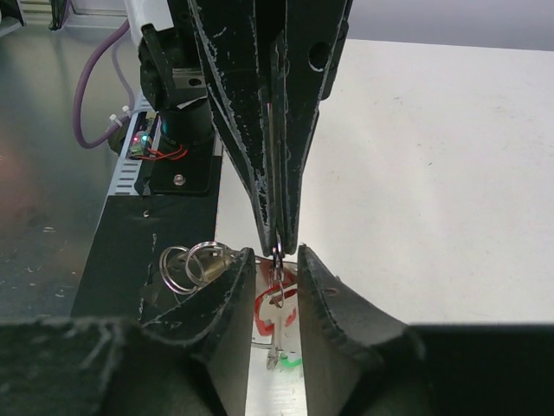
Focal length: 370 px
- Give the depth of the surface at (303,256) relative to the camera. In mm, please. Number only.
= 128
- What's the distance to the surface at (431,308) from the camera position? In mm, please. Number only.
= 372
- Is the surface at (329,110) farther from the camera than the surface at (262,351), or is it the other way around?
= surface at (329,110)
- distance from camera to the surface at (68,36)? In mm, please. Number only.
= 612
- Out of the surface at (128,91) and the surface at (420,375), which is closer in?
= surface at (420,375)
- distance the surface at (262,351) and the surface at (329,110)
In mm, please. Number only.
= 350
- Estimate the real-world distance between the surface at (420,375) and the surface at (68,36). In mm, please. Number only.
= 741
